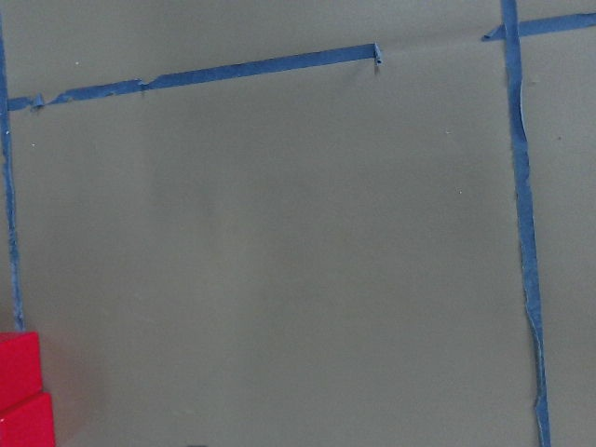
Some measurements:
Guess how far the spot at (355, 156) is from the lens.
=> About 31.2 centimeters
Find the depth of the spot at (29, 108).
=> About 35.5 centimeters
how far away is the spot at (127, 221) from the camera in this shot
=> About 34.2 centimeters
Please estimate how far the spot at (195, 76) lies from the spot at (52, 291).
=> About 21.0 centimeters
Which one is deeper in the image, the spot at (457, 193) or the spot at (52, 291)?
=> The spot at (52, 291)
